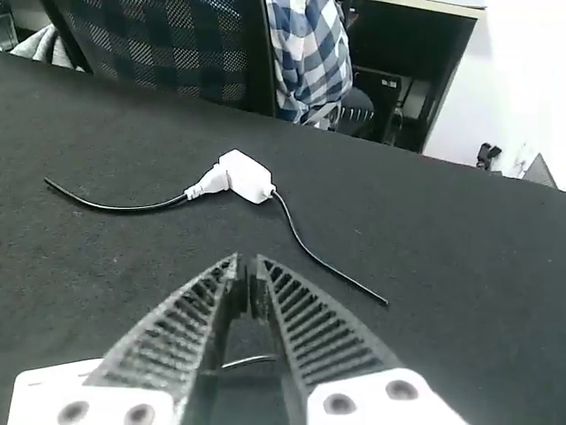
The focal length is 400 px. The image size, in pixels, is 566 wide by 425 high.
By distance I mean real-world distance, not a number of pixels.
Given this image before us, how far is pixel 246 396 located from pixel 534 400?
16.2cm

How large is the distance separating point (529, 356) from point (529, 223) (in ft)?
0.477

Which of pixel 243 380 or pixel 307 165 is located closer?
pixel 243 380

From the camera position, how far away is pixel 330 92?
0.524 metres

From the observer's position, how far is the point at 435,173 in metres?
0.404

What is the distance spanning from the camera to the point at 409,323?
261mm

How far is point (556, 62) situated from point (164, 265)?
127.5 centimetres

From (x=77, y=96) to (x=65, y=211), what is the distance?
21.4 centimetres

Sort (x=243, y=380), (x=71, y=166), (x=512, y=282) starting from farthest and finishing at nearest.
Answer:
(x=71, y=166)
(x=512, y=282)
(x=243, y=380)

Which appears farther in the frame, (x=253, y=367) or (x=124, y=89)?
(x=124, y=89)

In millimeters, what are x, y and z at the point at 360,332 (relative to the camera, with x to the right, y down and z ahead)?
(19, 29, 95)

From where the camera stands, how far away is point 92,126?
0.420 m

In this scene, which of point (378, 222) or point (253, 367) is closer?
point (253, 367)

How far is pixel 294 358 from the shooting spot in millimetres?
90

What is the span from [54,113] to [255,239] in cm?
28.5

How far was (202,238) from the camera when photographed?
0.304 m

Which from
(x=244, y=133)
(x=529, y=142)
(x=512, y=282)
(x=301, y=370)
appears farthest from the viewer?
(x=529, y=142)

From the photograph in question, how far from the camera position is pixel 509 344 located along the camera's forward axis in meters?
0.254

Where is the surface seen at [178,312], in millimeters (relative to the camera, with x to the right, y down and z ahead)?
(-25, 26, 102)

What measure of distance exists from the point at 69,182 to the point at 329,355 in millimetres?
321

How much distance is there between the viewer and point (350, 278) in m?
0.284

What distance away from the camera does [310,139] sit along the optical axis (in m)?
0.437

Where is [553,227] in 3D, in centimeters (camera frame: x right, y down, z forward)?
(23.9, 1.8, 35.0)
